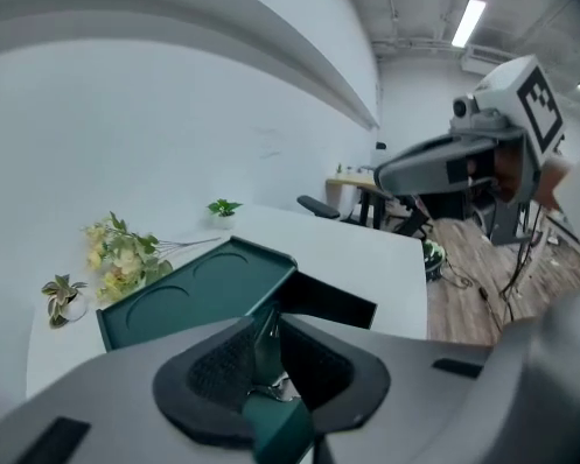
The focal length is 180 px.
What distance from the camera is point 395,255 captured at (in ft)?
1.281

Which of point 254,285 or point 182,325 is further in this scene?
point 254,285

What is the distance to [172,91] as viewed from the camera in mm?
319

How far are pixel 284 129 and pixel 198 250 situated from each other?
2.282ft

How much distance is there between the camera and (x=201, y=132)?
0.435m

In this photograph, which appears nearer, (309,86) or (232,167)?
(232,167)

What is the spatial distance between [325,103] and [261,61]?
73.2 centimetres

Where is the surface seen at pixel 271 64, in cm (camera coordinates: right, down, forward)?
(-5.6, -73.9, 59.1)

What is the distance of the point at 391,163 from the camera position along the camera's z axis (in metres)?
0.149

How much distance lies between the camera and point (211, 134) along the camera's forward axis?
46.7cm

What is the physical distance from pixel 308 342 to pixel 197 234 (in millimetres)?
483

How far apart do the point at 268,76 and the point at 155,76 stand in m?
0.501

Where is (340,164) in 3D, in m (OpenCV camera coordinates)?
(0.427, -0.553, 1.406)

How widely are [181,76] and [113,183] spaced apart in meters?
0.343

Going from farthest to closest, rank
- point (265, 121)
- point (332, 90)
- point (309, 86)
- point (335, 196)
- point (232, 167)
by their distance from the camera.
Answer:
point (335, 196), point (332, 90), point (309, 86), point (265, 121), point (232, 167)

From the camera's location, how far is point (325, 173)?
53.58 inches

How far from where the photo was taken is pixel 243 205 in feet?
2.256

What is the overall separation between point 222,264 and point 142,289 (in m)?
0.120

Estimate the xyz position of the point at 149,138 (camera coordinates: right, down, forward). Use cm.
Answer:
(-33.6, -23.2, 31.5)

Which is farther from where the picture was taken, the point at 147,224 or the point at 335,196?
the point at 335,196

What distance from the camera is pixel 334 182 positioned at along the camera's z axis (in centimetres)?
144.8

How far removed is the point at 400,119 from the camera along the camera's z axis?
3087 mm

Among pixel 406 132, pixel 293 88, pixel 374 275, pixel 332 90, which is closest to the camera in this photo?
pixel 374 275
